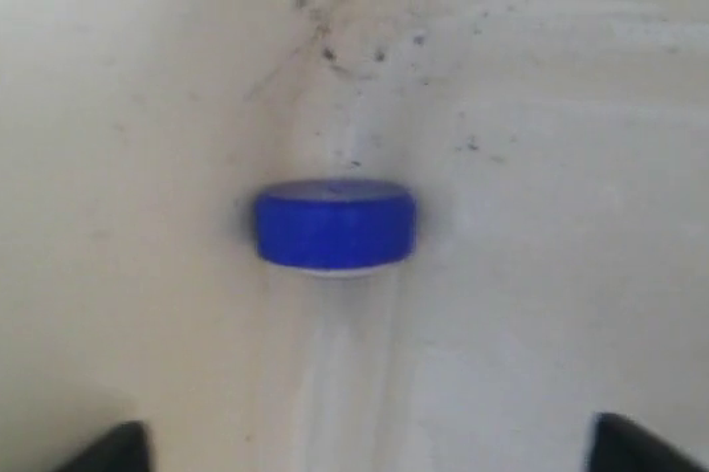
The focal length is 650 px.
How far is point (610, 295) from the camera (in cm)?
13.4
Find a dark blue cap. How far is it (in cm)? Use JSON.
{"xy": [321, 224], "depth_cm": 12.4}
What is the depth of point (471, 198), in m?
0.14
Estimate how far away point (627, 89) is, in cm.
12.5
